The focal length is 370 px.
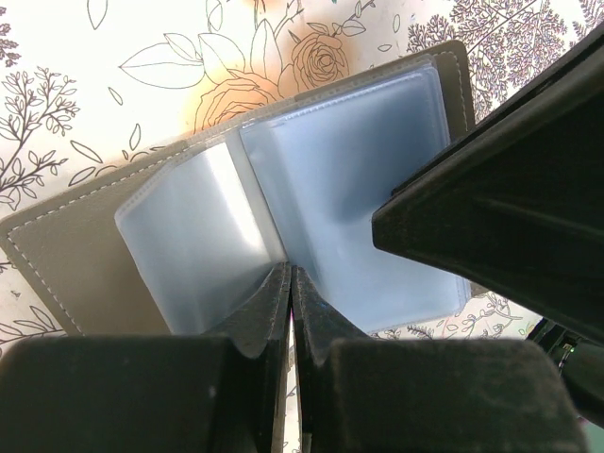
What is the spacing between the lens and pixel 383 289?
0.461ft

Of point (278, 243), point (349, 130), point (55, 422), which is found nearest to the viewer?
point (55, 422)

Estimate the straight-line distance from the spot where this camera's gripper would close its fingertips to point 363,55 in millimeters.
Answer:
96

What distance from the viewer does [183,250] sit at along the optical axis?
0.373ft

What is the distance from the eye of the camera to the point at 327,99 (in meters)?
0.12

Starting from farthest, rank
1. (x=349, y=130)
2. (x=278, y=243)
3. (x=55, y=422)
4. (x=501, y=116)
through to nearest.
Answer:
1. (x=278, y=243)
2. (x=349, y=130)
3. (x=501, y=116)
4. (x=55, y=422)

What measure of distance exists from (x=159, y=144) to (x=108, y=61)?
27 millimetres

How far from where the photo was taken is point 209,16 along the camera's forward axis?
12.0cm

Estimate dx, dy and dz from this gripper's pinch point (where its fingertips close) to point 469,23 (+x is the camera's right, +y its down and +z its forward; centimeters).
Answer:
(8.8, -12.1, 3.2)

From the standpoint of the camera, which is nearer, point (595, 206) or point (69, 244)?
point (595, 206)

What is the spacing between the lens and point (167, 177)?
111 mm

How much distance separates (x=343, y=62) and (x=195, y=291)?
106 mm

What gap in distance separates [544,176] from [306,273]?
0.261ft

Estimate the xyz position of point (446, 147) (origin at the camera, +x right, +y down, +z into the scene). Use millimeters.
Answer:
(48, -26, 116)

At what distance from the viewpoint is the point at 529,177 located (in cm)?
7.9

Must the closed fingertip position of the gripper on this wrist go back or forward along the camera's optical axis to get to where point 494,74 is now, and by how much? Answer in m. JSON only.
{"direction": "forward", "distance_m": 0.049}

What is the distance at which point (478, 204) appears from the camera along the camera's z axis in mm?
89

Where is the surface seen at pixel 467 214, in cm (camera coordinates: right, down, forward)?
(4.3, -0.4, 9.2)

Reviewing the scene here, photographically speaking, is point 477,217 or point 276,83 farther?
point 276,83

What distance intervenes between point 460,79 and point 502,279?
0.07 metres

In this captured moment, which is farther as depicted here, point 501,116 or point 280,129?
point 280,129

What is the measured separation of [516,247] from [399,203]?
0.100 ft

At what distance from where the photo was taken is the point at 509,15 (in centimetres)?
19.6

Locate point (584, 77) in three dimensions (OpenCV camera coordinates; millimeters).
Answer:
(49, -25, 61)

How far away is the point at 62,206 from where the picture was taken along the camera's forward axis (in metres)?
0.10

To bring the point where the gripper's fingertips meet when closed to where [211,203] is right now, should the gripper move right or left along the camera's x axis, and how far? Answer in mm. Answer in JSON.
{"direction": "left", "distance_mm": 25}

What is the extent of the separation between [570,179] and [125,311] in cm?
12.3
